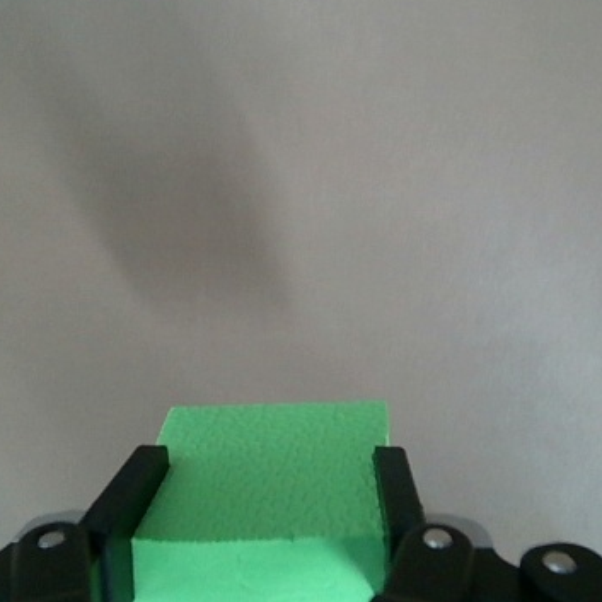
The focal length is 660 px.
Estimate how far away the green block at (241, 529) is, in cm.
13.0
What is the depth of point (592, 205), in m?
0.290
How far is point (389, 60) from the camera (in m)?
0.278
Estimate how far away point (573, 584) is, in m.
0.101
